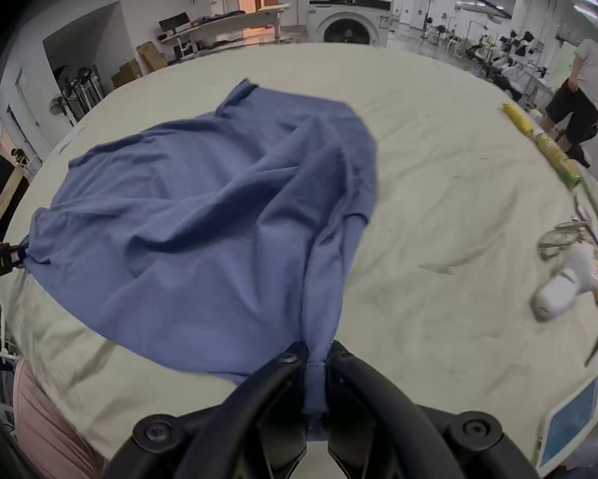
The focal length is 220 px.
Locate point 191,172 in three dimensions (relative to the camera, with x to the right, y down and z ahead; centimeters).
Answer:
(-15.6, -9.6, 28.1)

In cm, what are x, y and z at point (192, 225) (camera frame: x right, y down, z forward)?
(-11.8, -1.6, 22.4)

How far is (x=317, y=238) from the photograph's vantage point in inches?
7.96

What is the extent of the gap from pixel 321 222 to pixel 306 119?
0.552 ft

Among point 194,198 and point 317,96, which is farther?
point 317,96

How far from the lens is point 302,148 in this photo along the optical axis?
0.25 m

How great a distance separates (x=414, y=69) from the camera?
15.86 inches

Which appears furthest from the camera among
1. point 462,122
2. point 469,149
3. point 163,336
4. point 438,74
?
point 438,74

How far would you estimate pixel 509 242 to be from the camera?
156 mm

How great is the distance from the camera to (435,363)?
0.12m

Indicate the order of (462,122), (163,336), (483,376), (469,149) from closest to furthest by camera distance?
(483,376), (163,336), (469,149), (462,122)

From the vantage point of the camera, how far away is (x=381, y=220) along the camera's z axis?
0.18 meters

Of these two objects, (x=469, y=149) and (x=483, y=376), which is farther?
(x=469, y=149)

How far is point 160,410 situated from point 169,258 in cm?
16.1

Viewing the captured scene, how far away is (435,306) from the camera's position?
0.460 ft

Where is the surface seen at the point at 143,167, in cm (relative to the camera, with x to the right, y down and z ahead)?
(-27.1, -12.5, 30.2)

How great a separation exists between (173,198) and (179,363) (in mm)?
205

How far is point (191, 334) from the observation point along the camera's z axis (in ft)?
0.60

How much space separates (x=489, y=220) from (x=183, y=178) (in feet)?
1.28

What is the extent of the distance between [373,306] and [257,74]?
0.50 metres

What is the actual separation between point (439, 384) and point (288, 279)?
152 millimetres

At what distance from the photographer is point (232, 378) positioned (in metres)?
0.17

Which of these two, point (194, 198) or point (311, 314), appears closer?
point (311, 314)
